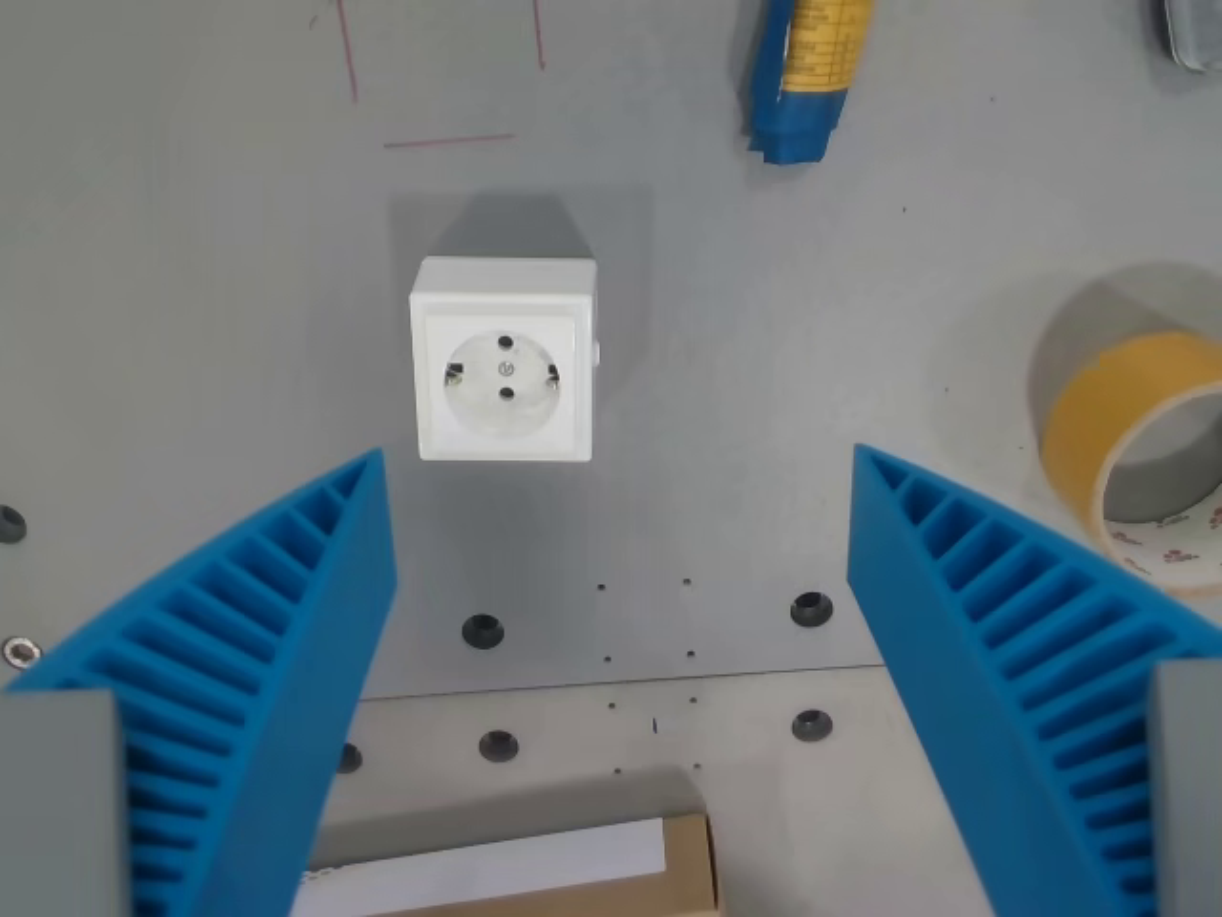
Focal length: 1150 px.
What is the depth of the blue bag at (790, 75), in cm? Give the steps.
Real span ≈ 3.3 cm
Endpoints: (750, 67), (848, 88)
Span in the image = sqrt((848 - 750)^2 + (88 - 67)^2) = 100 px
Distance = focal length * real span / span in the image = 1150 * 3.3 / 100 = 38.0 cm
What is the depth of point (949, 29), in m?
0.396
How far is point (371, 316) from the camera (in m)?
0.436
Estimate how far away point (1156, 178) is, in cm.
41.8
